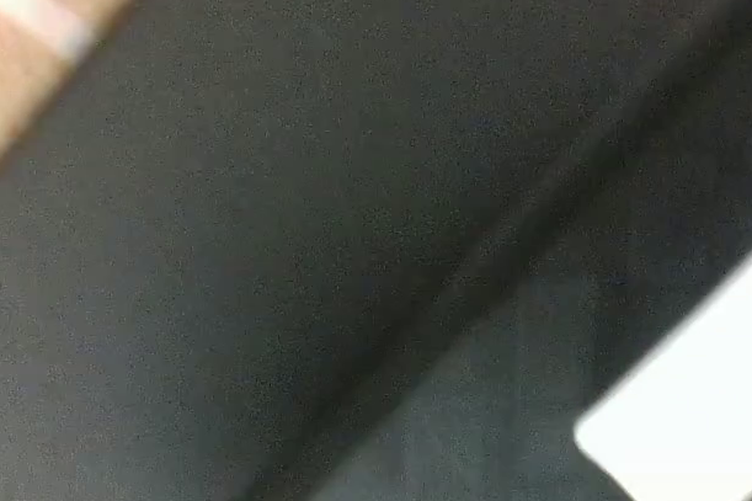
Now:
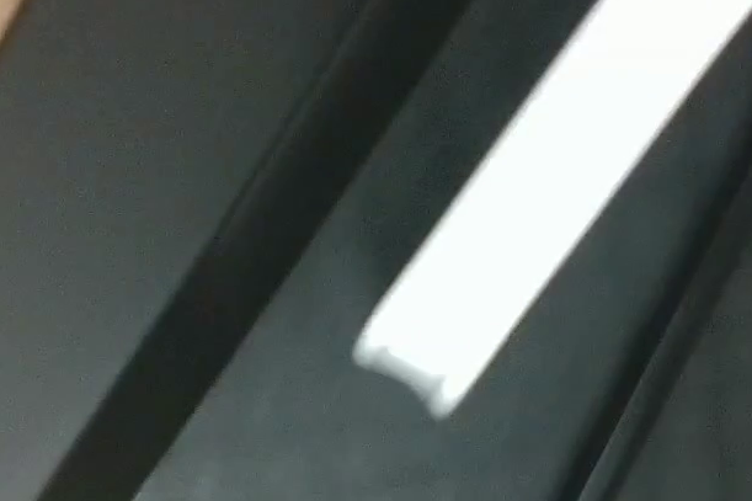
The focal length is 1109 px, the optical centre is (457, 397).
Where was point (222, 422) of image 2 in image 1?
[382, 477]
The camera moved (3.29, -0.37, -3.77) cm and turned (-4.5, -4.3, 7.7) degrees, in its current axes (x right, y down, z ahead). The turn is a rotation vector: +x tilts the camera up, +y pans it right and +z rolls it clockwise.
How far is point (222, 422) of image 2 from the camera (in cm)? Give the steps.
Match in image 1: (382, 477)
Lens distortion: small
Corrected for the turn = (382, 477) rotated by (4.5, 4.3, -7.7) degrees = (471, 394)
Parallax in x = 471 - 222 = 249 px
Pixels from centre = 471 - 457 = 14 px
Depth = (focal length × move right - pixels from centre × move ahead) / parallax = (1109 × 3.29 - 14 × (-3.77)) / 249 = (3648.61 - (-52.78)) / 249 = 3701.39 / 249 = 14.9 cm
